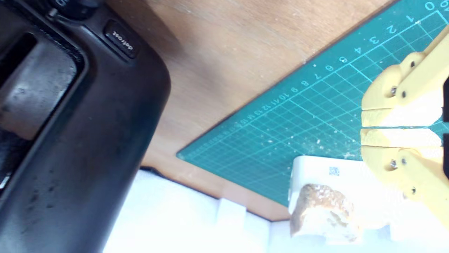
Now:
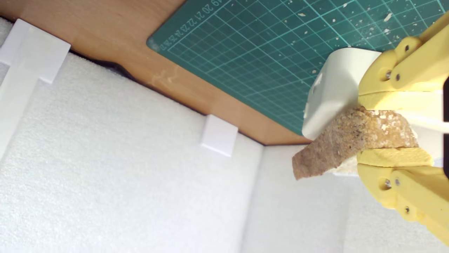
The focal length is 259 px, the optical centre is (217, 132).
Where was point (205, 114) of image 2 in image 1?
[218, 198]
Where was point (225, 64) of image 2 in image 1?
[229, 165]
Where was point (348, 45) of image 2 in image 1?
[303, 154]
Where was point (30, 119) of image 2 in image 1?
hidden
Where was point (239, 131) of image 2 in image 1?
[247, 210]
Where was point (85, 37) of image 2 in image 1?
hidden
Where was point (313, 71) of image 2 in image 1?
[288, 168]
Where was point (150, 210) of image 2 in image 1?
out of view
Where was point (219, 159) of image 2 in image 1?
[232, 236]
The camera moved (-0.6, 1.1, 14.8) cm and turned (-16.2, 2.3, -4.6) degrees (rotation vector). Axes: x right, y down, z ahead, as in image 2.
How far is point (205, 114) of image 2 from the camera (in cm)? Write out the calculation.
Match in image 1: (218, 198)
Lens distortion: small
Corrected for the turn = (218, 198) rotated by (16.2, -2.3, 4.6) degrees = (205, 123)
Disparity in y = 123 − 114 = 9 px, too small to triangulate
Depth ≈ 52.7 cm
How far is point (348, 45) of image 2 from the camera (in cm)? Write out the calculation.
Match in image 1: (303, 154)
Lens distortion: small
Corrected for the turn = (303, 154) rotated by (16.2, -2.3, 4.6) degrees = (293, 87)
Disparity in x = 293 − 348 = -55 px
Pixels from centre = 293 − 217 = 76 px
Depth = (focal length × move right − pixels from centre × move ahead) / disparity = (259 × (-0.6) − 76 × 14.8) / (-55) = (-155.4 − 1124.8) / (-55) = -1280.2 / (-55) = 23.3 cm
